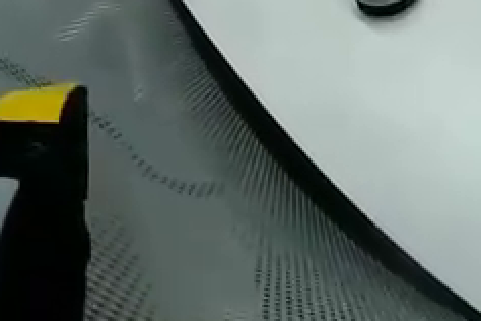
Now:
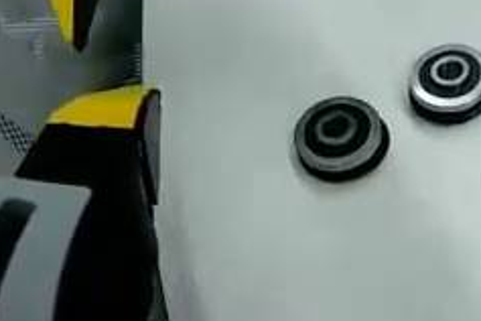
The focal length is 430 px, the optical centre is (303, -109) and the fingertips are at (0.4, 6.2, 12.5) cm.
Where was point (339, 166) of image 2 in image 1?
[392, 0]
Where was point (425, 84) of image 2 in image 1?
out of view
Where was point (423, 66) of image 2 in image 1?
out of view
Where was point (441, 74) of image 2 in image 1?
out of view
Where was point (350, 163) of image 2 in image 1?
out of view
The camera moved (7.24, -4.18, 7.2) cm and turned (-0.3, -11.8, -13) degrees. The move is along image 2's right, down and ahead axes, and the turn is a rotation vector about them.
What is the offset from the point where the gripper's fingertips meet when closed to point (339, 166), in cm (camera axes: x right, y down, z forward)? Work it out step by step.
Match in image 1: (392, 0)
Lens distortion: too large to triangulate
Depth by eye ≈ 15.9 cm
Right of the camera ≈ 1.6 cm
Down from the camera ≈ 12.0 cm
Offset = (right, down, depth) − fingertips = (1.6, 12.0, 15.9) − (0.4, 6.2, 12.5) = (1.2, 5.8, 3.4) cm
Between the fingers? no
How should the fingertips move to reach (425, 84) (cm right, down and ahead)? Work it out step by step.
Match in image 1: out of view, so can't triangulate
Depth by eye ≈ 18.8 cm
Right of the camera ≈ 5.9 cm
Down from the camera ≈ 9.4 cm
Offset = (right, down, depth) − fingertips = (5.9, 9.4, 18.8) − (0.4, 6.2, 12.5) = (5.5, 3.2, 6.3) cm
Between the fingers? no
